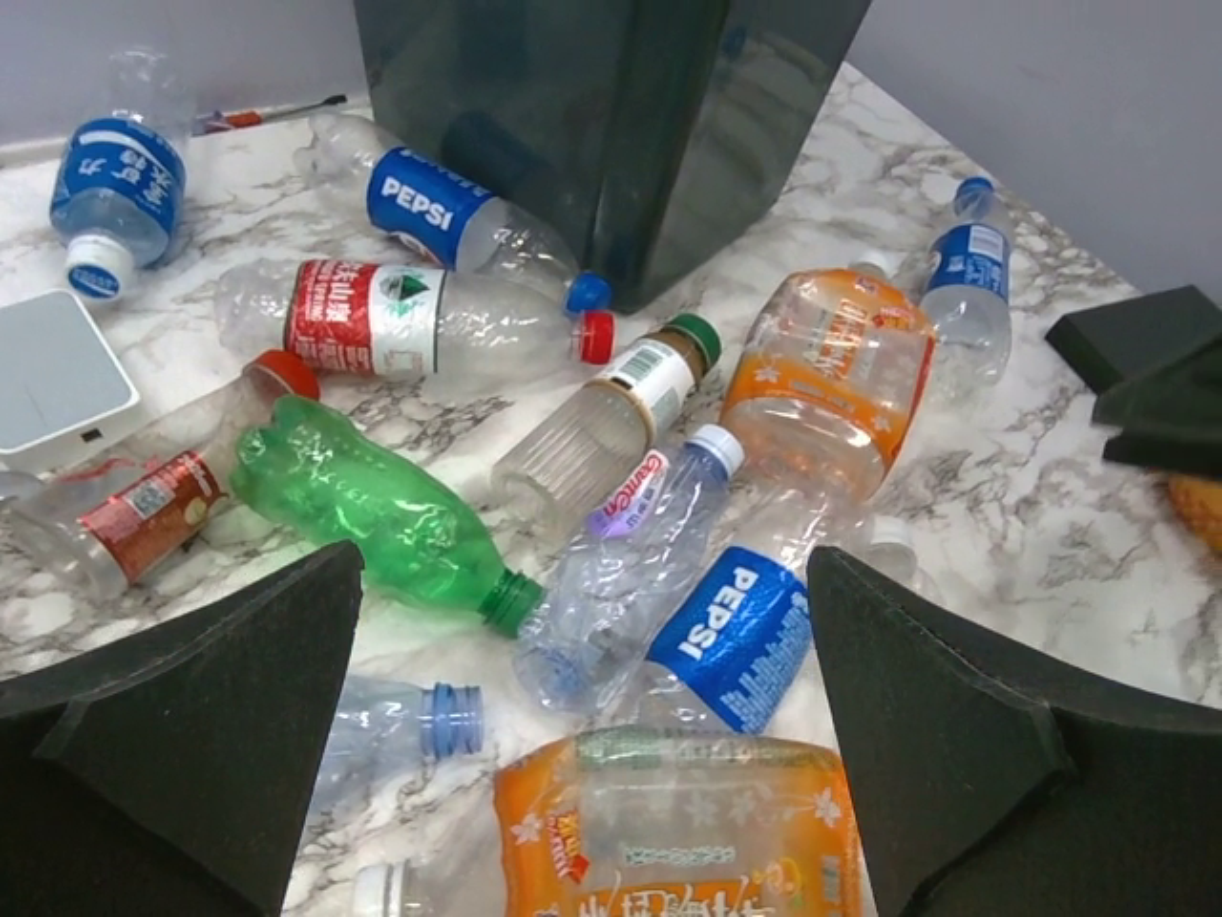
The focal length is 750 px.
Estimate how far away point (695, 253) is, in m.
0.53
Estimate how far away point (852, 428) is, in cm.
40.0
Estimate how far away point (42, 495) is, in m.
0.32
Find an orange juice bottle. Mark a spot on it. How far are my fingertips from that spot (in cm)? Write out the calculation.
Where the fingertips would meet: pixel (583, 563), depth ≈ 14.9 cm
Orange juice bottle: pixel (833, 367), depth ≈ 43.7 cm
Ahead = object depth − fingertip depth = 43.7 − 14.9 = 28.8 cm
Right of the fingertips ≈ 13.3 cm
Down from the fingertips ≈ -7.7 cm
Straight-line distance = √(ahead² + right² + down²) = √(28.8² + 13.3² + (-7.7)²) = 32.6 cm
